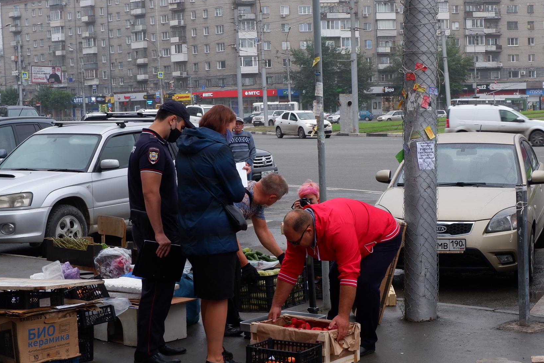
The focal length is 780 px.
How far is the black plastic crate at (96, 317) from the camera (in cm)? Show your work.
Endpoints: (77, 320), (115, 312)
True size ≈ 29.1 cm
Size in the image = √((115 − 77)² + (320 − 312)²) = 39 px
Distance = focal length × true size ÷ size in the image = 780 × 29.1 ÷ 39 = 582.0 cm
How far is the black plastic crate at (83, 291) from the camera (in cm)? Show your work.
Endpoints: (64, 296), (107, 290)
True size ≈ 33.2 cm
Size in the image = √((107 − 64)² + (296 − 290)²) = 43 px
Distance = focal length × true size ÷ size in the image = 780 × 33.2 ÷ 43 = 602.2 cm
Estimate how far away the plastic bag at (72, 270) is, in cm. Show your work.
Endpoints: (62, 271), (80, 271)
True size ≈ 17.2 cm
Size in the image = 80 − 62 = 18 px
Distance = focal length × true size ÷ size in the image = 780 × 17.2 ÷ 18 = 745.3 cm
